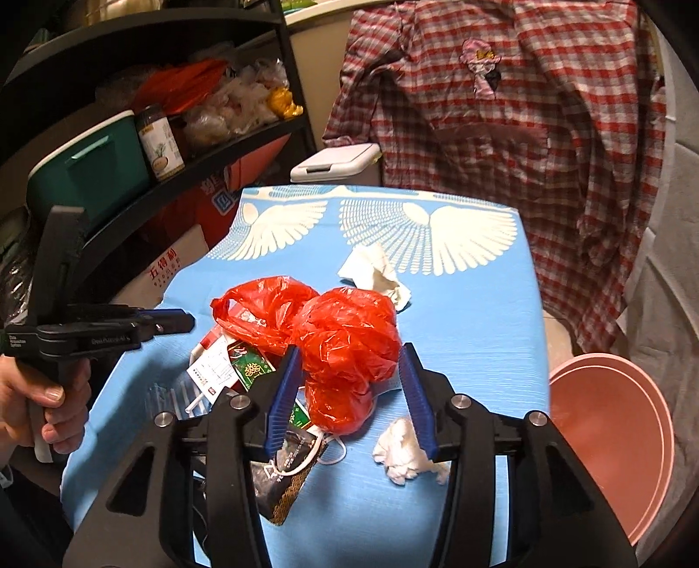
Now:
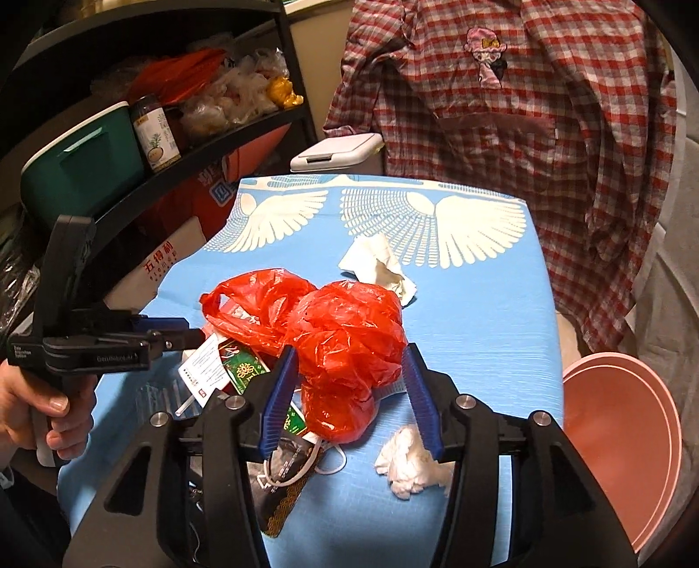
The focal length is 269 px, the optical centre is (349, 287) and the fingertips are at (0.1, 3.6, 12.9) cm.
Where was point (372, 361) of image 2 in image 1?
[370, 357]
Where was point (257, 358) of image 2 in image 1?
[263, 358]
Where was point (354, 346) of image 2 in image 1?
[354, 344]
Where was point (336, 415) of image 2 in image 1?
[337, 407]
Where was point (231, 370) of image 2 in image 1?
[239, 369]
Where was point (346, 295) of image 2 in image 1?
[346, 300]
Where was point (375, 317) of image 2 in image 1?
[371, 319]
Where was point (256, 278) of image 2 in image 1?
[264, 285]
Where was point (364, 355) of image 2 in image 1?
[363, 352]
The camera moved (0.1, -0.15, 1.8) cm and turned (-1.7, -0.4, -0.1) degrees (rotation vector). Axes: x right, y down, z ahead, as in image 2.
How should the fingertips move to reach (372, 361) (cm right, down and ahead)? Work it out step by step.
Same point in image 1: (370, 357)
Lens distortion: small
Without the rotation = (370, 357) rotated by (1.7, 0.4, 0.1) degrees = (372, 349)
Shift in y = 349 − 361 = -12 px
Pixels from centre = 349 − 287 = 62 px
Depth = (focal length × move down − pixels from centre × move ahead) ÷ shift = (269 × (-0.15) − 62 × 1.8) ÷ (-12) = (-40.35 − 111.6) ÷ (-12) = -151.95 ÷ (-12) = 12.7 cm
Right of the camera = (x − centre x) × depth ÷ focal length = (372 − 349) × 12.7 ÷ 269 = 1.1 cm
Down from the camera = (y − centre y) × depth ÷ focal length = (361 − 287) × 12.7 ÷ 269 = 3.5 cm
From the fingertips = (right, down, depth) − fingertips = (1.1, 3.5, 12.7) − (0.1, 3.6, 12.9) = (1.0, -0.1, -0.2) cm
Would the fingertips close on that exact spot? yes
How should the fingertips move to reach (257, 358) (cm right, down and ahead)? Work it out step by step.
Same point in image 1: (263, 358)
Lens distortion: small
Without the rotation = (263, 358) rotated by (1.7, 0.4, 0.1) degrees = (266, 349)
Shift in x = 266 − 257 = 9 px, too small to triangulate
Depth ≈ 17.7 cm
Right of the camera ≈ -6.5 cm
Down from the camera ≈ 5.0 cm
From the fingertips = (right, down, depth) − fingertips = (-6.5, 5.0, 17.7) − (0.1, 3.6, 12.9) = (-6.6, 1.4, 4.8) cm
Would the fingertips close on that exact spot? no
